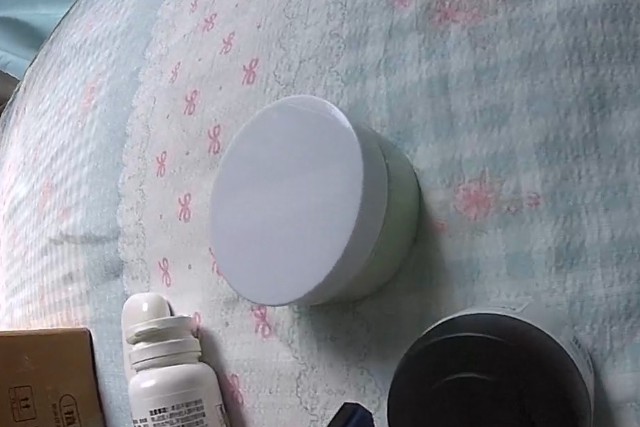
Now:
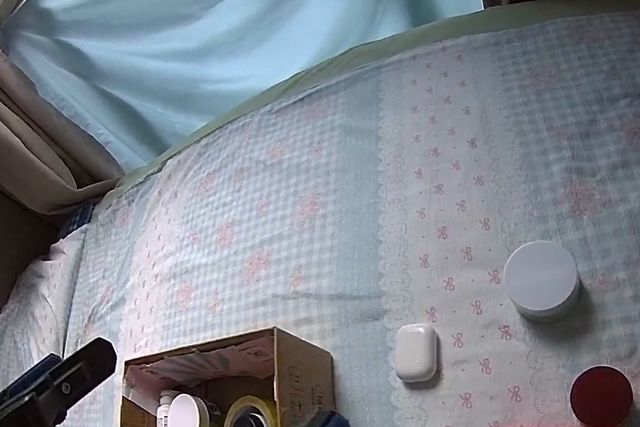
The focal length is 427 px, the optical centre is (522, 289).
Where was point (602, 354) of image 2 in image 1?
hidden
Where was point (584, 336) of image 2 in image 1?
hidden
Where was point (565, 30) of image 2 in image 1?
out of view
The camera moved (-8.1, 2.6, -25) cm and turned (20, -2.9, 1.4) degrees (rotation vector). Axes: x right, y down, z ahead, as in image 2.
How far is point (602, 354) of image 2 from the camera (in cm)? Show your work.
Match in image 1: hidden, so can't triangulate
Depth ≈ 36.4 cm
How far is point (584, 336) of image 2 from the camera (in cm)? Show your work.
Match in image 1: hidden, so can't triangulate
Depth ≈ 37.3 cm
